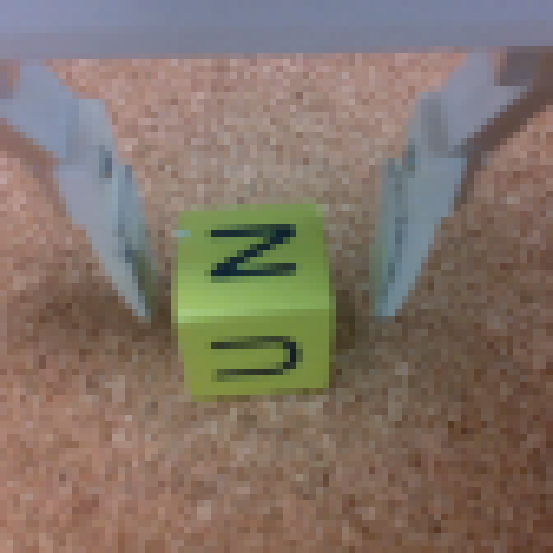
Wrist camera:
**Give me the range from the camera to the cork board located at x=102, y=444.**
0.17 metres

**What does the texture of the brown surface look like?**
Speckled and grainy, like cork

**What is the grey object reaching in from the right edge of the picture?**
A gripper finger

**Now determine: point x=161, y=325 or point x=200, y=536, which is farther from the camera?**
point x=161, y=325

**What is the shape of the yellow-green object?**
It is shaped like a cube.

